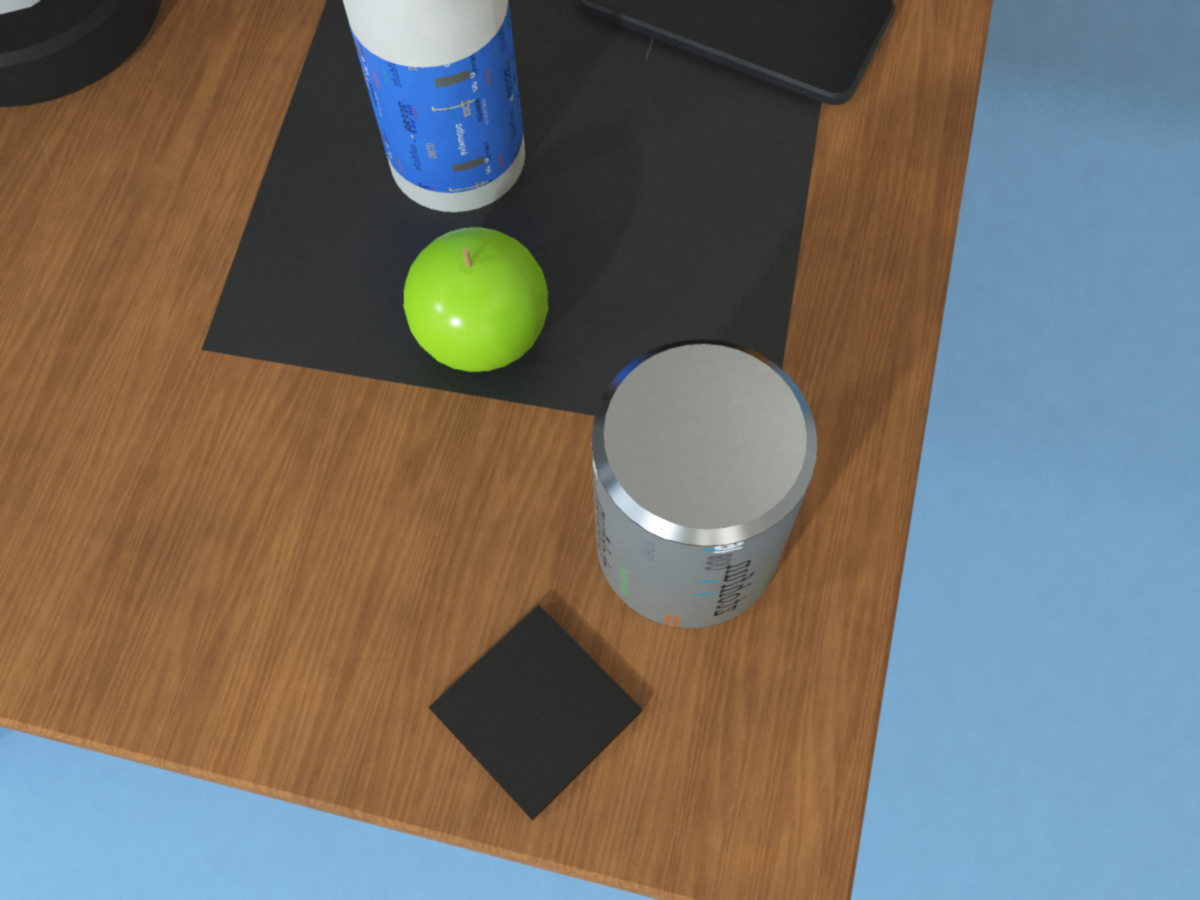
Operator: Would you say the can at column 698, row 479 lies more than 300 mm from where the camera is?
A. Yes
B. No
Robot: A. Yes
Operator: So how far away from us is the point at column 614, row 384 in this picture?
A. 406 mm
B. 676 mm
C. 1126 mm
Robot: A. 406 mm
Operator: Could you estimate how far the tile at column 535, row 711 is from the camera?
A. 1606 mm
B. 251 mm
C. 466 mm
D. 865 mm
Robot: C. 466 mm
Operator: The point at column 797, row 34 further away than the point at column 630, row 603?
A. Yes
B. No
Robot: A. Yes
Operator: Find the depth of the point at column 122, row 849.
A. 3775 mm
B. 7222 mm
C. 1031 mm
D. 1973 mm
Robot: C. 1031 mm
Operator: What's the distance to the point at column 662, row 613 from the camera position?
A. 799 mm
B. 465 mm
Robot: B. 465 mm
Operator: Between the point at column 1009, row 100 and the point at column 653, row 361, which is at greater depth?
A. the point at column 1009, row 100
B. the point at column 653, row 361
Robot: A. the point at column 1009, row 100
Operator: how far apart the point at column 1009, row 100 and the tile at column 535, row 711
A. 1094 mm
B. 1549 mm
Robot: A. 1094 mm
